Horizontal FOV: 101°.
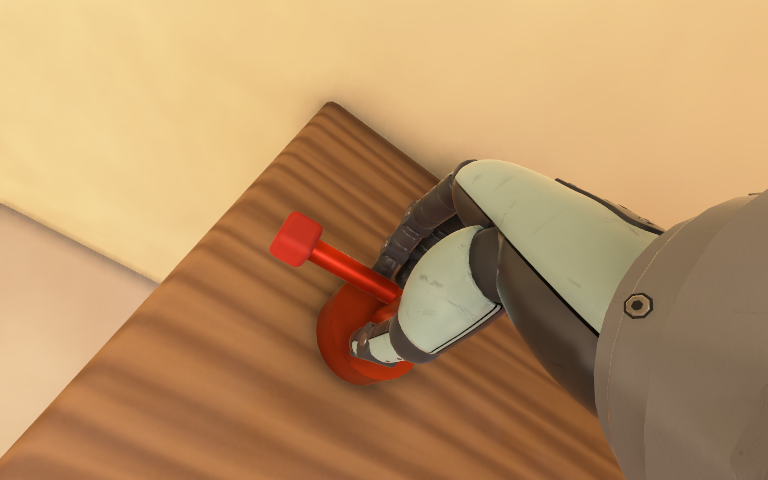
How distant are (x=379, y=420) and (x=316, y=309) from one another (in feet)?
0.257

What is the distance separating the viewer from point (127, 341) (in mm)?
151

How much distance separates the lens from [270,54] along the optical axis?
11.88 inches

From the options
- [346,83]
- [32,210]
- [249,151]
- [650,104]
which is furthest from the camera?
[32,210]

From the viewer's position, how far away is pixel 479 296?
8.7 cm

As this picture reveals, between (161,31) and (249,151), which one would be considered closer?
(161,31)

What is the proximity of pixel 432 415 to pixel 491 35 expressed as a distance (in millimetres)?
280

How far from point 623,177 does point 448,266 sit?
0.954 feet

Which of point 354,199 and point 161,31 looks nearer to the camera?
point 354,199

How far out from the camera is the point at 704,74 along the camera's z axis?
0.223 metres

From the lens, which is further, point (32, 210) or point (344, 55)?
point (32, 210)

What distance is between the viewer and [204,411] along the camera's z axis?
153 mm

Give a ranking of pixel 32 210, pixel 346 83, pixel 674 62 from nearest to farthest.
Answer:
pixel 674 62, pixel 346 83, pixel 32 210

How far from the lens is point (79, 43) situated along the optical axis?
1.167 feet

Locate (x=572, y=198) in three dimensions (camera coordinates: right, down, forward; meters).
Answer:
(0.047, -0.010, 0.079)

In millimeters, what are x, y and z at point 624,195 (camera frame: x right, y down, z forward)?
(230, -43, 303)

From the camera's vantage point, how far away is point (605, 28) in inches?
8.66

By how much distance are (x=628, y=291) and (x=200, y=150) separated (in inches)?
19.23

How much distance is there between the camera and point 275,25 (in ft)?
0.923

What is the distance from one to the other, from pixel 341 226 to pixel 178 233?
20.22 inches

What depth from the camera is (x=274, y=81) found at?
1.053ft

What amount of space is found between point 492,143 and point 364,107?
0.425 feet

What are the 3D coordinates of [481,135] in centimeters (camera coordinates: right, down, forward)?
(9.2, -9.9, 30.0)
